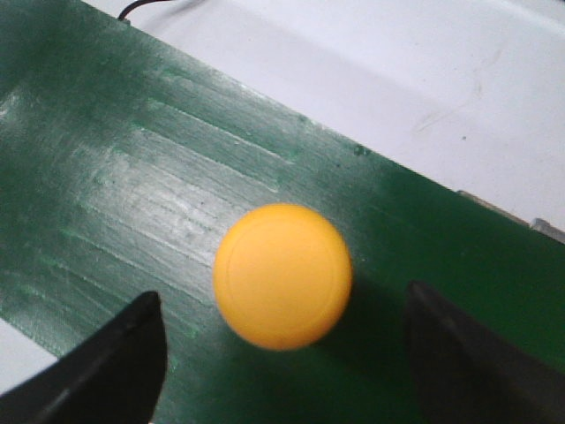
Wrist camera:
Straight-line range from the fingertips to the yellow button: 0.015 m.
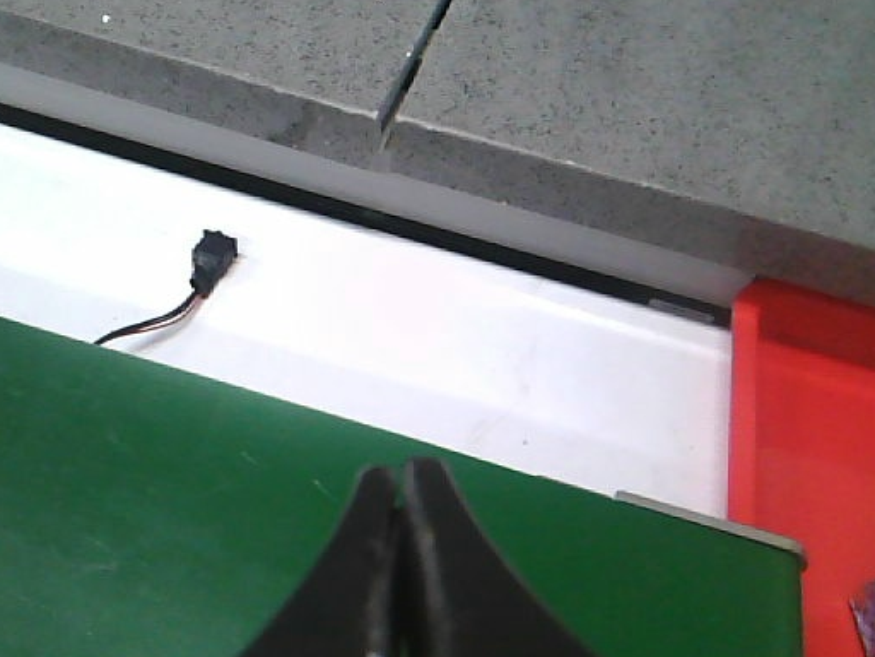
Straight-line range from the fingertips to the red tray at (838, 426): 0.425 m.
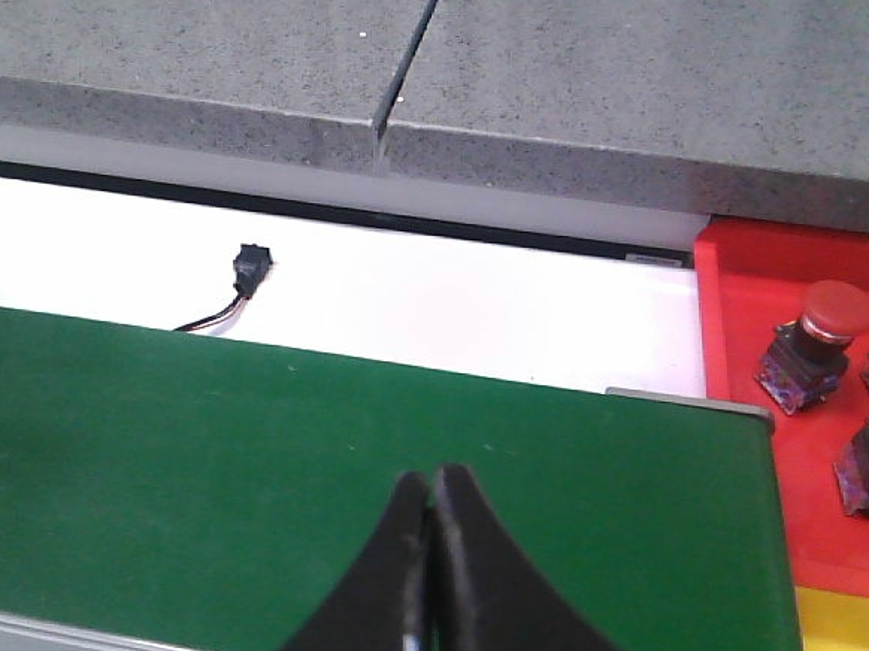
Straight-line range from the fingertips to the red tray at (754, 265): 0.442 m.
